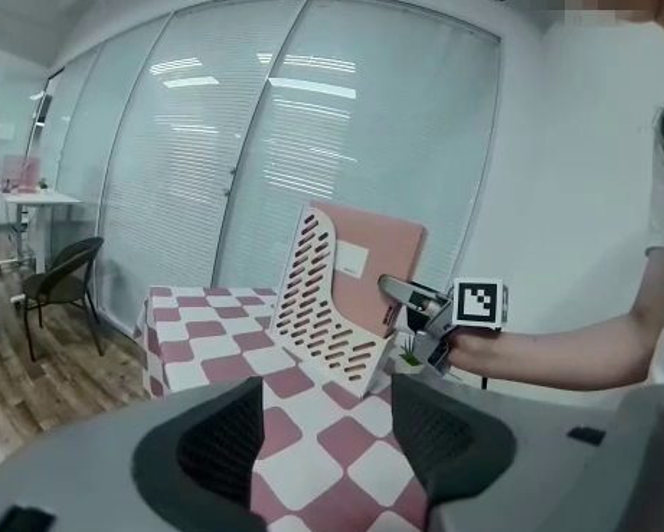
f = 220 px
lens-to-folder at 376,251 distance	14.4 in.
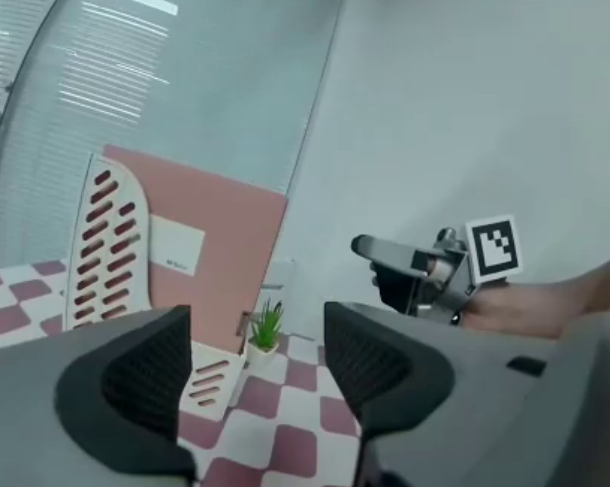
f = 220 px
lens-to-folder at 216,242 distance	9.1 in.
